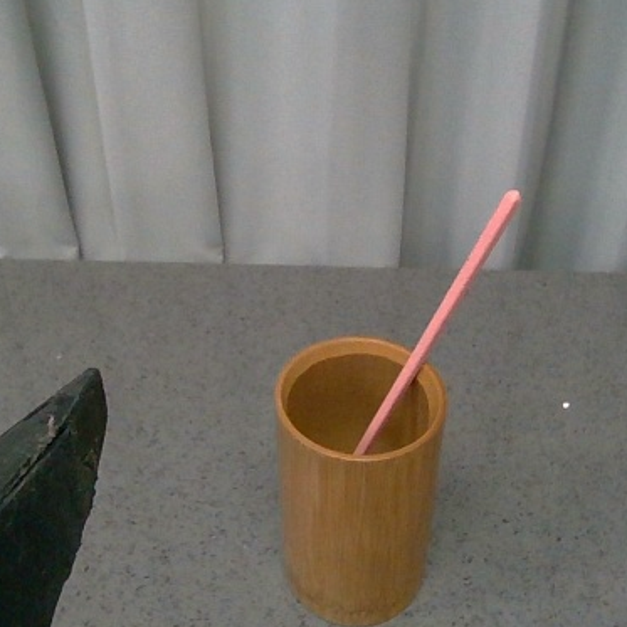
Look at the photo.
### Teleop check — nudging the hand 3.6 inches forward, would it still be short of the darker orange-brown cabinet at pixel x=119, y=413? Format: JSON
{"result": null}

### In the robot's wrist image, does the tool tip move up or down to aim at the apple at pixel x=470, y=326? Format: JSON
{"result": null}

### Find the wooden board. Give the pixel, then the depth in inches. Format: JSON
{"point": null, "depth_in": null}

